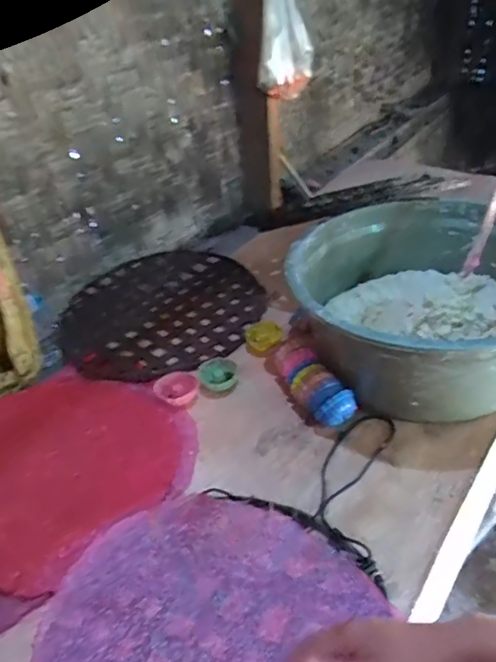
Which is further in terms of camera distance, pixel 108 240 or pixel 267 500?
pixel 108 240

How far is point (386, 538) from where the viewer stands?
22.42 inches

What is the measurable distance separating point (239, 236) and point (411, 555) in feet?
3.384

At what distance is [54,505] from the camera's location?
63.8 centimetres

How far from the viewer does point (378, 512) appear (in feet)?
1.959

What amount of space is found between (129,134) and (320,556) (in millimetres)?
956

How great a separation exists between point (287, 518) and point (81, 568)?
0.235 meters

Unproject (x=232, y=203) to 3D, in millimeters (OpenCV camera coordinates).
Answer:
(-39, -347, 1487)

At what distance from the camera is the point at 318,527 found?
59.4 cm

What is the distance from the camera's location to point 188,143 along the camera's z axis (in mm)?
1313

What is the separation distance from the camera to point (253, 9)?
125.0 centimetres

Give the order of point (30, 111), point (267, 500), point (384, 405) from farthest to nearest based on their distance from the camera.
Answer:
point (30, 111) → point (384, 405) → point (267, 500)

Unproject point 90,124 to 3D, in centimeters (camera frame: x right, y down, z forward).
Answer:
(-30.0, -39.4, 107.6)

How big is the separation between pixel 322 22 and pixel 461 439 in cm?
143.6

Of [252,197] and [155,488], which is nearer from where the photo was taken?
[155,488]

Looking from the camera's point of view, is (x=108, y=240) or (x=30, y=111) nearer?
(x=30, y=111)

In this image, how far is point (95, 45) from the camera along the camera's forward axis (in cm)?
103.5

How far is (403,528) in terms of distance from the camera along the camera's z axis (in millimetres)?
579

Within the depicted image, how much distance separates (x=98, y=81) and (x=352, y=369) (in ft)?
2.488

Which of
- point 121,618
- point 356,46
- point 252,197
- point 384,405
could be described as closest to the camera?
point 121,618

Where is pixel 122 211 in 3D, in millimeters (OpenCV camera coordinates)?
(-271, -258, 1200)

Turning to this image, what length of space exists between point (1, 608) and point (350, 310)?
24.64 inches

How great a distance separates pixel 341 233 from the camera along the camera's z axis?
925 millimetres
